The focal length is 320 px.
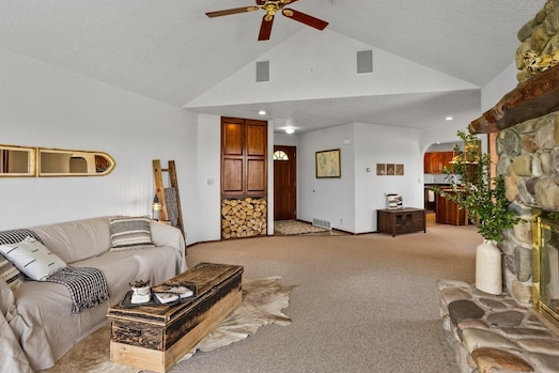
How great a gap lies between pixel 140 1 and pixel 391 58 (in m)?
3.26

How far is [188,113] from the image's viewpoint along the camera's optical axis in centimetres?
583

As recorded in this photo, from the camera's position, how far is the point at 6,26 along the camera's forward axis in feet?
9.31

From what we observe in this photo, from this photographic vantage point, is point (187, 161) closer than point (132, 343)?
No

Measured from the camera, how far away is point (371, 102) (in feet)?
16.6

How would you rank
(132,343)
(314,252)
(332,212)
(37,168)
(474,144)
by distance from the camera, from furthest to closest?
(332,212) > (314,252) > (37,168) > (474,144) > (132,343)

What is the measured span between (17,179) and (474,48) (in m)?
4.88

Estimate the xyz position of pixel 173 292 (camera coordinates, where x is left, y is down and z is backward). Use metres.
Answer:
(0.75, 0.75, -2.31)

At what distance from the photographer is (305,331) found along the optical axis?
2.58m

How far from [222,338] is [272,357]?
1.47 ft

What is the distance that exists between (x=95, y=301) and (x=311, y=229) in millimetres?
5388

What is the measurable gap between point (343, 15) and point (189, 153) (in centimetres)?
339

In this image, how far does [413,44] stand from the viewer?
4022mm

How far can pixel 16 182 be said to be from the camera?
3152mm

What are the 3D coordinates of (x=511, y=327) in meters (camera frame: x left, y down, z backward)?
(-1.34, 0.81, -1.83)

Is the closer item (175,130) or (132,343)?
(132,343)

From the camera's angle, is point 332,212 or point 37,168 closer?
point 37,168

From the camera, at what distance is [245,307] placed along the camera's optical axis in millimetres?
3042

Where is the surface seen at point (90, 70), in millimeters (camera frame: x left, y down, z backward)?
(2170, -1340, -3782)

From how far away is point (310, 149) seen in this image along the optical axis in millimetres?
8326

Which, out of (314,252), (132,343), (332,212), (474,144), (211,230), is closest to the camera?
(132,343)

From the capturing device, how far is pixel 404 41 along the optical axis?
13.3 ft

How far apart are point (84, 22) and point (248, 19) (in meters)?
1.85
